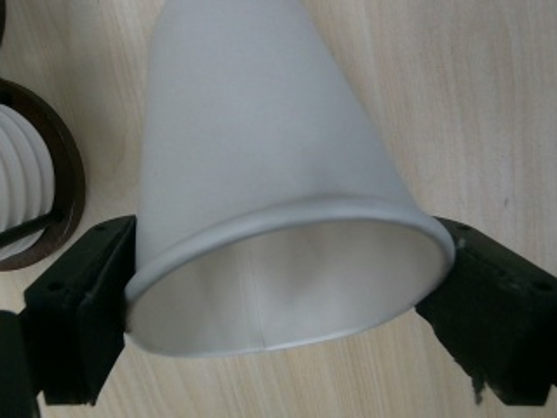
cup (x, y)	column 268, row 175
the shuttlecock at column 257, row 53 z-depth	Shuttlecock not visible.
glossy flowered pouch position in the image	Not in the image.
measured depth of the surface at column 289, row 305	0.104 metres.
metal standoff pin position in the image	Not in the image.
